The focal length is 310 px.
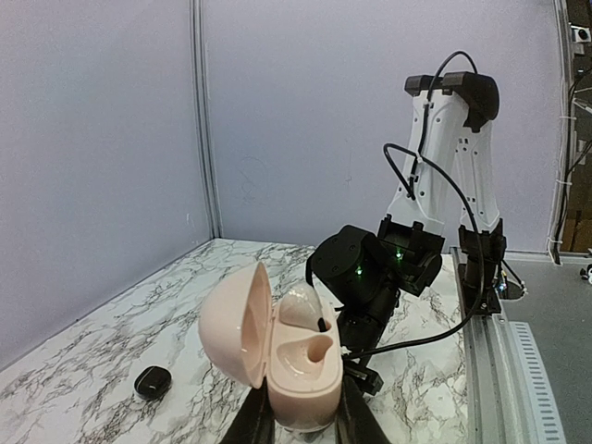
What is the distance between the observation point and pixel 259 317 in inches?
3.51

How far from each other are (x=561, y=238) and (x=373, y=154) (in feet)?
1.823

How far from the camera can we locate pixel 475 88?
1.065ft

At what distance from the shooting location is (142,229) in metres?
0.739

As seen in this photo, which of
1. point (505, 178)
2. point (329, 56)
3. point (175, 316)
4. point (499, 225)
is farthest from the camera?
point (329, 56)

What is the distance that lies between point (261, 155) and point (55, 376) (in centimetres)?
75.2

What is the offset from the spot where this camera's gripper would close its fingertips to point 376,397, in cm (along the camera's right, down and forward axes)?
(9.1, 15.6, 24.9)

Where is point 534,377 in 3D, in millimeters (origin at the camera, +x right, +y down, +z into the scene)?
(320, 205, 313)

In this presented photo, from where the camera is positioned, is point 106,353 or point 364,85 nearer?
point 106,353

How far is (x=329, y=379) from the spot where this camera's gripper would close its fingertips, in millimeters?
25

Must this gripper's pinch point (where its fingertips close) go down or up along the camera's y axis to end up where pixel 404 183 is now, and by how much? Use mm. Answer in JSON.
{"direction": "up", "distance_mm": 108}

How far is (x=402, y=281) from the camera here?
0.335 meters

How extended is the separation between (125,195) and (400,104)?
2.331 ft

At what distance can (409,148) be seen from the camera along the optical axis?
36.7 centimetres

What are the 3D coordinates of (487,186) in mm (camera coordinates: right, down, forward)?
(297, -67, 434)

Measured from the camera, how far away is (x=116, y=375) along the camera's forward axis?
0.384m

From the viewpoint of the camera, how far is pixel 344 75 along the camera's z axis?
0.731 metres

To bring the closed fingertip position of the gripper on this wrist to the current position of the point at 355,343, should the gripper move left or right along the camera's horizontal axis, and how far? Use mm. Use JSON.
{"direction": "right", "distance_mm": 56}

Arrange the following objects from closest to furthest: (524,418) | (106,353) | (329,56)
1. (524,418)
2. (106,353)
3. (329,56)

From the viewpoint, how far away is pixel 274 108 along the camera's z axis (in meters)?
0.828

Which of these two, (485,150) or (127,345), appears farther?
(127,345)

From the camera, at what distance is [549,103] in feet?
1.814

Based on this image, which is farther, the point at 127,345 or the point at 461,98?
the point at 127,345

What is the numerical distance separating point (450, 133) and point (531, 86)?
1.612ft

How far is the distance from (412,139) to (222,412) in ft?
1.360

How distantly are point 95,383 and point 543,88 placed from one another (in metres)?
1.083

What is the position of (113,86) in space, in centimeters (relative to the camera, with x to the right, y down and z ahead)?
(-45.0, -33.9, 60.0)
